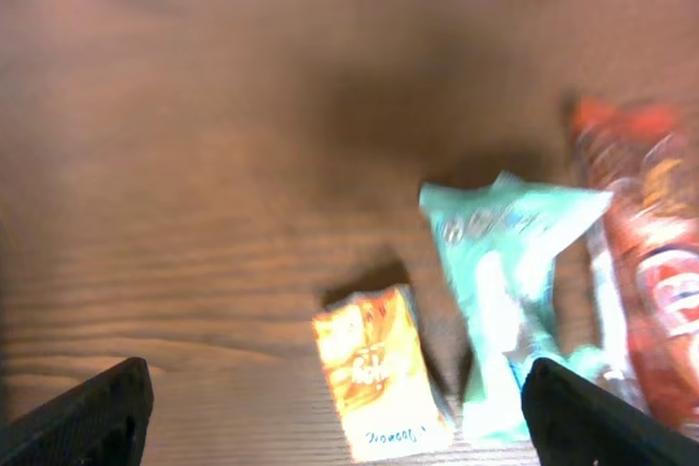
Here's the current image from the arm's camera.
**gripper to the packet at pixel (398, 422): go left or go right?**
right

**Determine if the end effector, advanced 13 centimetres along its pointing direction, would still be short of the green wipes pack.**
no

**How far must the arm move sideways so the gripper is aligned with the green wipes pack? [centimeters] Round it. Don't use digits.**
seven centimetres right

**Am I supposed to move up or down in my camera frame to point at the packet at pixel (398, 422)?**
down

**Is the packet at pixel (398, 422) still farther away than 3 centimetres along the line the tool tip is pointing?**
yes

